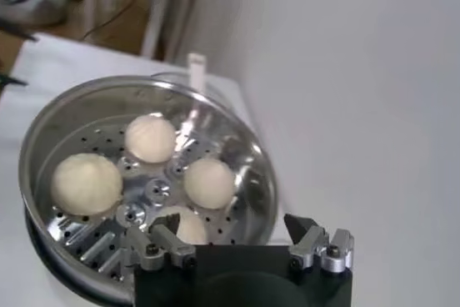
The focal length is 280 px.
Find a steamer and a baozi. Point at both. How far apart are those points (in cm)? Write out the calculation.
Steamer: at (51, 133), depth ≈ 32.9 cm
Baozi: at (86, 183), depth ≈ 30.2 cm
Difference across the image ≈ 8.0 cm
Depth difference = 32.9 − 30.2 = 2.7 cm
Total distance = √(difference across the image² + depth difference²) = √(8.0² + 2.7²) = 8.4 cm
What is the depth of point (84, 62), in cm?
70.2
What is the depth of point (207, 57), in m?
1.242
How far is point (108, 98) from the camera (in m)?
0.390
